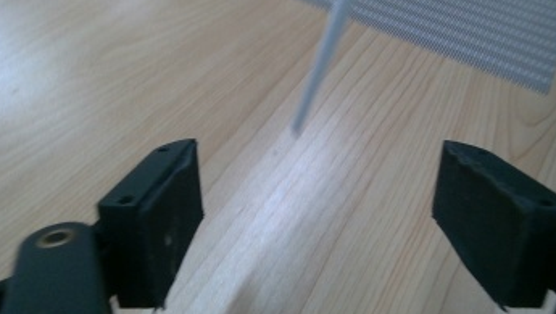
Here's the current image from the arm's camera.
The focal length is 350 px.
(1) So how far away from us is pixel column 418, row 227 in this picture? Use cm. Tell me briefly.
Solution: The distance from the camera to pixel column 418, row 227 is 15.3 cm.
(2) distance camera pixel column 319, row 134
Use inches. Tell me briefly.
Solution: Relative to the camera, pixel column 319, row 134 sits at a depth of 7.2 in.
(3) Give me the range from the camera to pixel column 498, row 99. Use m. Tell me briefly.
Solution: From where the picture was taken, pixel column 498, row 99 is about 0.195 m away.
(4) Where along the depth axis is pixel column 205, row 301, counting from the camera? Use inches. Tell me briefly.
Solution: The distance between the lens and pixel column 205, row 301 is 5.4 in.
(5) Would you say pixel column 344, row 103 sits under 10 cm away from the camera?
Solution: Nope
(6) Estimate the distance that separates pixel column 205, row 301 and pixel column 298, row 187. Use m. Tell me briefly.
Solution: Going straight from pixel column 205, row 301 to pixel column 298, row 187 covers 0.064 m.
